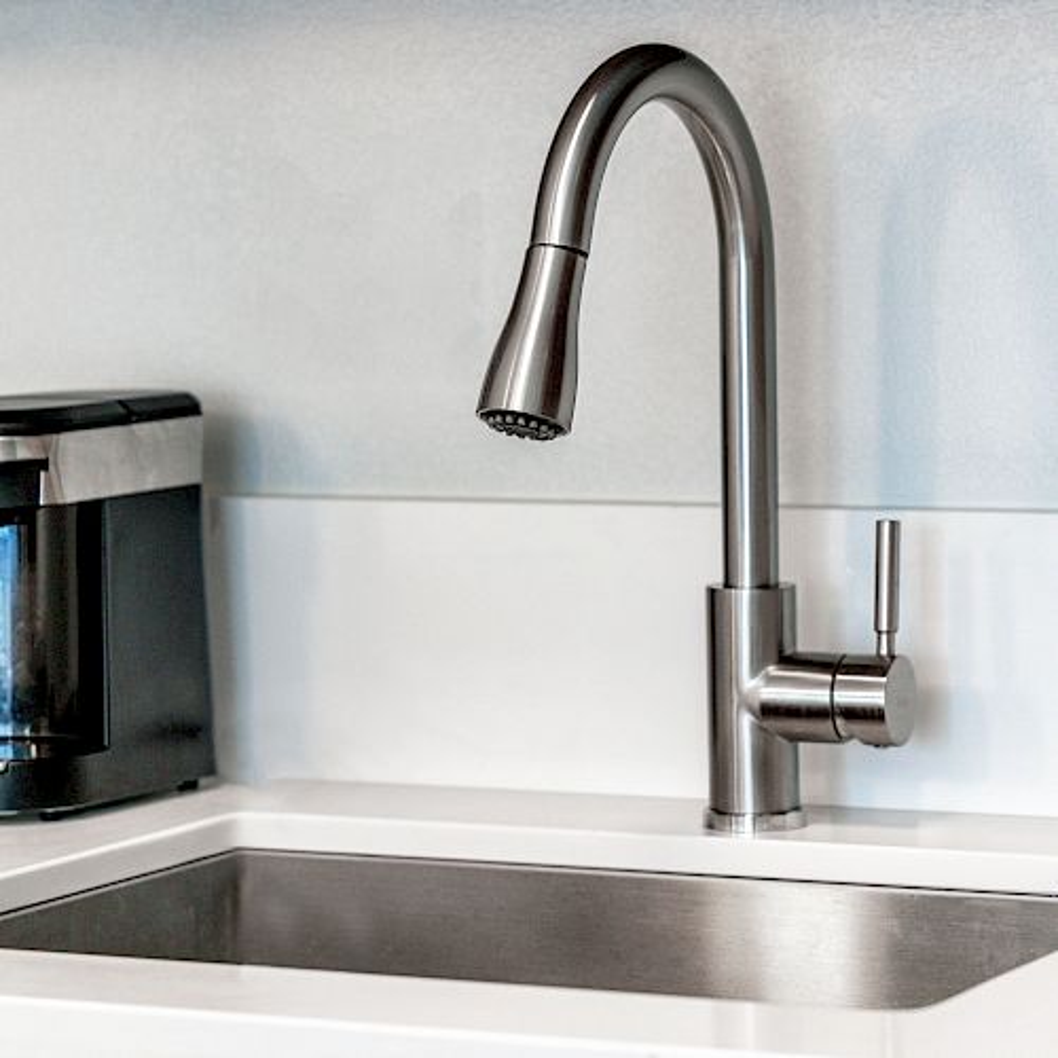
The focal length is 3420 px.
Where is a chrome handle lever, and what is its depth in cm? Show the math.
Location: (883, 671)
Edges: (870, 743), (891, 519)
Size in pixels = sqrt((891 - 870)^2 + (743 - 519)^2) = 225 px
True size ≈ 11.6 cm
Depth = focal length * true size / size in pixels = 3420 * 11.6 / 225 = 176.3 cm
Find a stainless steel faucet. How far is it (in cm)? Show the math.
Location: (752, 585)
Edges: (593, 77), (803, 819)
Size in pixels = sqrt((803 - 593)^2 + (819 - 77)^2) = 771 px
True size ≈ 40.0 cm
Depth = focal length * true size / size in pixels = 3420 * 40.0 / 771 = 177.4 cm
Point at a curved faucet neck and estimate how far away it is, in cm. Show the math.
Location: (737, 265)
Edges: (631, 49), (775, 582)
Size in pixels = sqrt((775 - 631)^2 + (582 - 49)^2) = 552 px
True size ≈ 28.6 cm
Depth = focal length * true size / size in pixels = 3420 * 28.6 / 552 = 177.2 cm
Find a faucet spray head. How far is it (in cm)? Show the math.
Location: (538, 350)
Edges: (519, 436), (557, 246)
Size in pixels = sqrt((557 - 519)^2 + (436 - 246)^2) = 194 px
True size ≈ 9.2 cm
Depth = focal length * true size / size in pixels = 3420 * 9.2 / 194 = 162.2 cm
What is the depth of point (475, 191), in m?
1.929
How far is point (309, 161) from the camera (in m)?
1.968
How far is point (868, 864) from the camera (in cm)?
175.8
